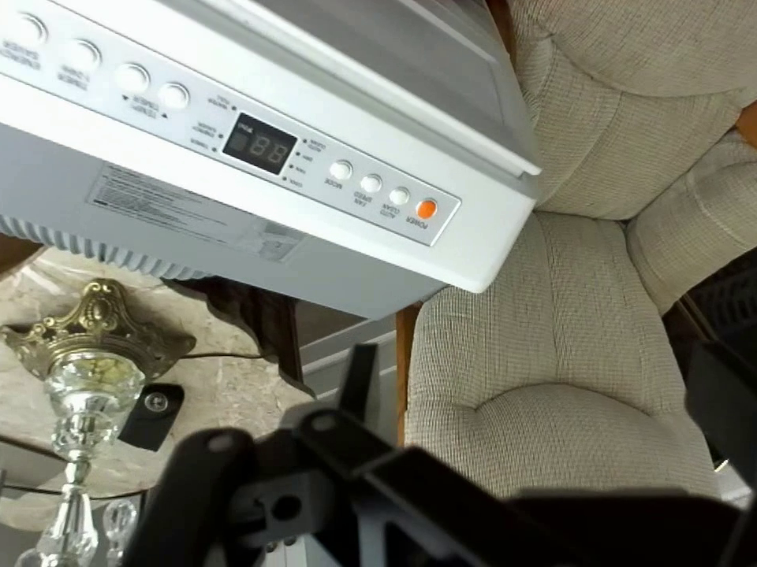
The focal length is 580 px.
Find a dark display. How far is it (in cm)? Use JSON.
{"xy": [260, 144], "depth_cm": 37.3}
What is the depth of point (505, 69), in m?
0.54
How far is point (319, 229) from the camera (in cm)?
42.6
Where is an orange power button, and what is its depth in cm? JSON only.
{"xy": [426, 209], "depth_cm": 44.9}
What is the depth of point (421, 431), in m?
0.80
